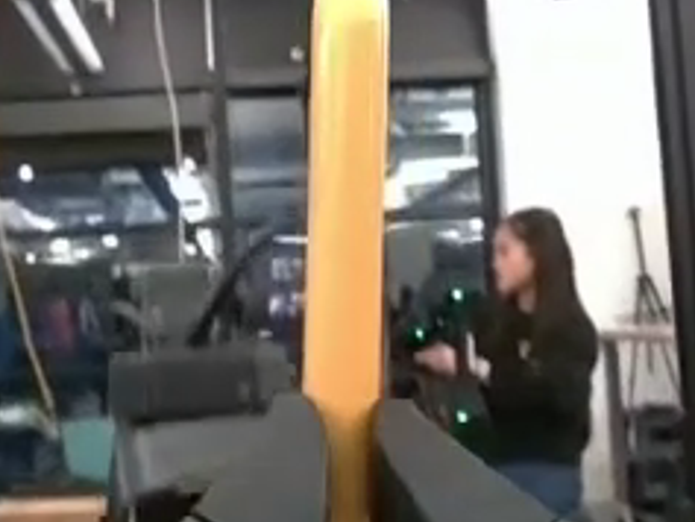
Measured from the camera, point (640,426) is 4.86 meters away.
Between the orange-handled spoon at (344,300) and point (658,60), the one closer to the camera is the orange-handled spoon at (344,300).
Point (576,65) lies at roughly 5.31 meters from the camera.
Seen from the camera, point (429,95) lies further off than point (83,180) by about 0.69 meters.
The z-distance from the camera to point (285,63) is 4.92 meters.
